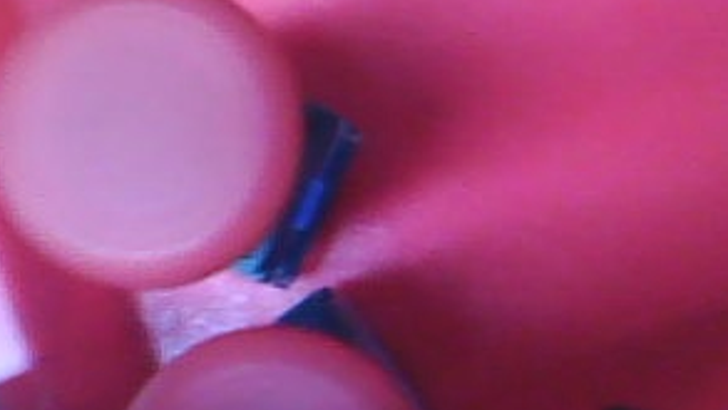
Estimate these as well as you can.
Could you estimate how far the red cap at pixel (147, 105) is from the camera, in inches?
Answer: 5.6 in or so.
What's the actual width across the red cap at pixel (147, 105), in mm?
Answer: 36 mm, roughly.
